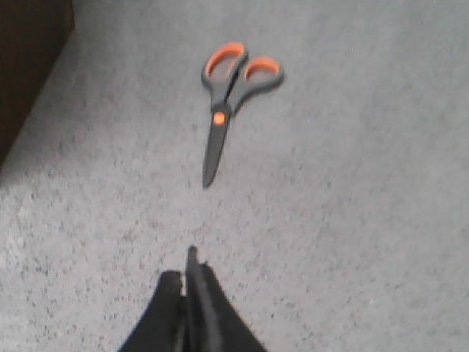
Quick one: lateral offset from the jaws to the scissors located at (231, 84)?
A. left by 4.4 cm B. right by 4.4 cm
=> B
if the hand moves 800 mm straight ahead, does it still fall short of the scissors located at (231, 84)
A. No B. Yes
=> A
